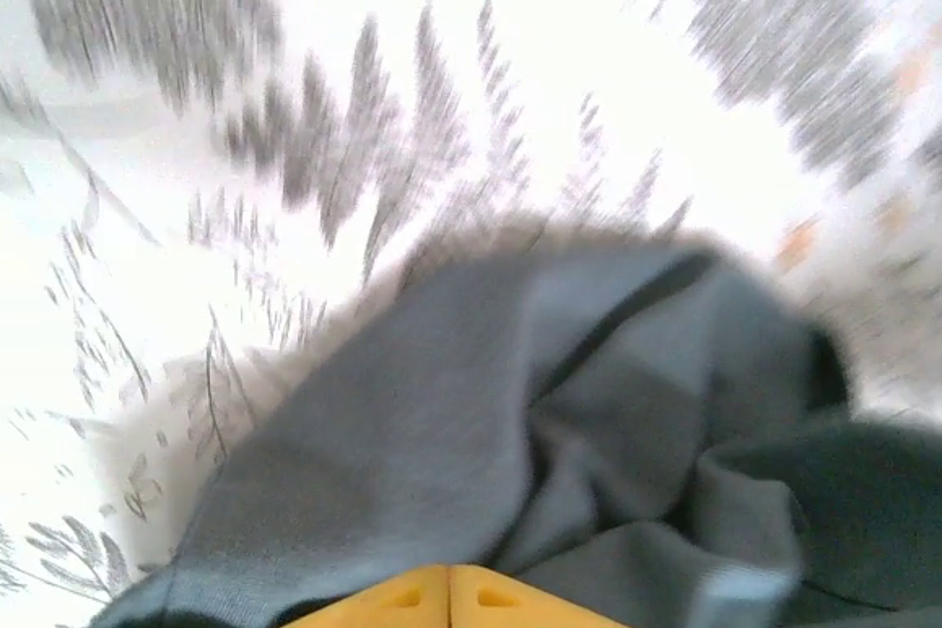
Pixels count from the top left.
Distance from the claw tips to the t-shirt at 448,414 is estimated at 6.8 cm.
